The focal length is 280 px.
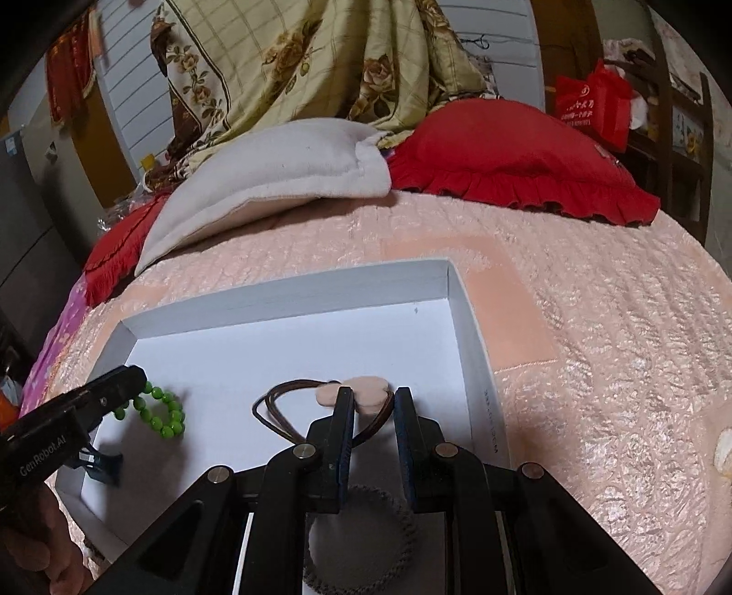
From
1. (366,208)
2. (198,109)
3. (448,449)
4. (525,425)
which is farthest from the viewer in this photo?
(198,109)

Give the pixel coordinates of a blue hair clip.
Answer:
(103, 467)

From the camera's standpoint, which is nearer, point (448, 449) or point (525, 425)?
point (448, 449)

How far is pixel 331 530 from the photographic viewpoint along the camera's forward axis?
0.337 feet

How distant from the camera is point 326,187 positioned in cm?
26.7

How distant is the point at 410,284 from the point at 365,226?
0.114 m

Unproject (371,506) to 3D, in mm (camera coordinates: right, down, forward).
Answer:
(1, 82, 109)

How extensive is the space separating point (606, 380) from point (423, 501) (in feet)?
0.445

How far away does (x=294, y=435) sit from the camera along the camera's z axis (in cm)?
13.9

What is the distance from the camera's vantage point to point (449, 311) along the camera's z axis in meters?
0.178

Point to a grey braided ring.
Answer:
(362,540)

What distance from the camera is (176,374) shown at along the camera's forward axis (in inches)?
7.54

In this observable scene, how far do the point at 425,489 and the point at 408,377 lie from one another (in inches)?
3.43

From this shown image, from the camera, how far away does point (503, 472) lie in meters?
0.070

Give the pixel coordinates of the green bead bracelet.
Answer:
(163, 414)

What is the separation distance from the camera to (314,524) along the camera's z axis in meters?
0.105

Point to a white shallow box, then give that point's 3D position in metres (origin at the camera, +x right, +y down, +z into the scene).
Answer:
[462, 321], at (0.052, -0.002, 0.150)

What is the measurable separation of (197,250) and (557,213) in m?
0.466

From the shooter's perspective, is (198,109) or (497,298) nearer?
(497,298)

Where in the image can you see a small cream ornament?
(723, 451)

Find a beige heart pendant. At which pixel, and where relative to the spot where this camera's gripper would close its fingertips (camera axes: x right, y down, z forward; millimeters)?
(362,396), offset (-4, -2, 4)

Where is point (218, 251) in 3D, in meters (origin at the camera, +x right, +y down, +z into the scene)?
(-0.195, -0.095, 0.322)

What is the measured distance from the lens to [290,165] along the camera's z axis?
0.269m
